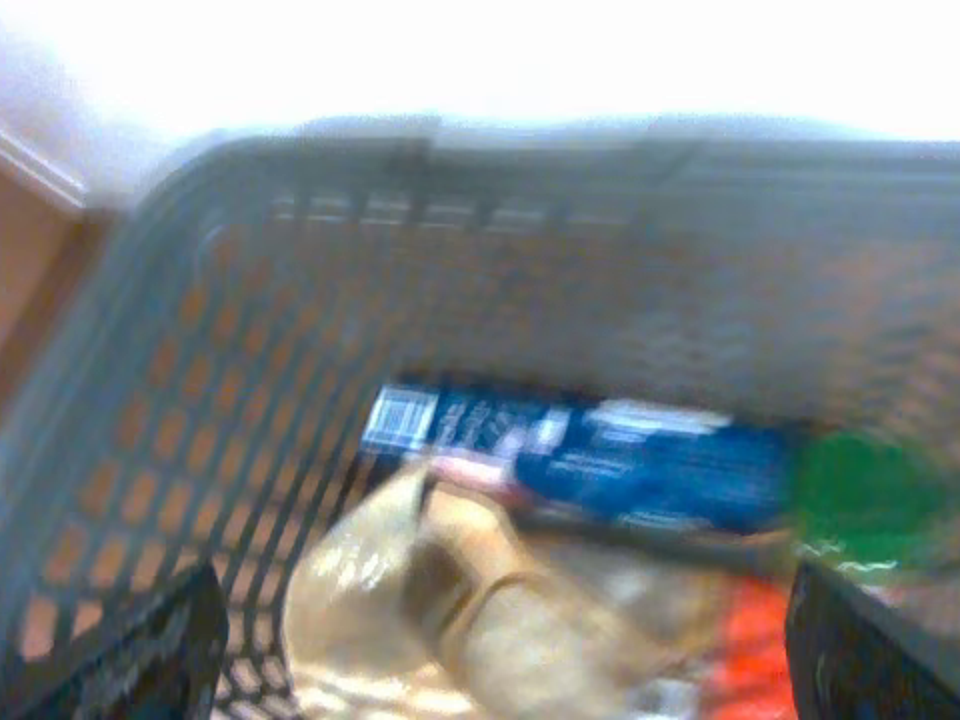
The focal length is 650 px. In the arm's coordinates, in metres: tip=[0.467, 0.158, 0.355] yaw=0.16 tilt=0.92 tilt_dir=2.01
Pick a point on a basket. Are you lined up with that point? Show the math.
Basket: at (889, 289)
Spot straight below the gripper: (700, 645)
Gap right in the image ≈ 0.097 m
Gap up in the image ≈ 0.120 m
Image right, in the arm's axes = (cos(yaw), sin(yaw)) = (cos(0.16), sin(0.16)) = (0.987, 0.159)
Image up, in the arm's axes = (-sin(yaw), cos(yaw)) = (-0.159, 0.987)
Move = gap right × image right + gap up × image up = 0.097 × (0.987, 0.159) + 0.120 × (-0.159, 0.987) = (0.077, 0.134) m
Target = tip + move = (0.467, 0.158) + (0.077, 0.134) = (0.544, 0.292) m
Distance to move = √(0.077² + 0.134²) = 0.155 m
Lined up (within 0.02 m)? 0.155 ≥ 0.02, so no
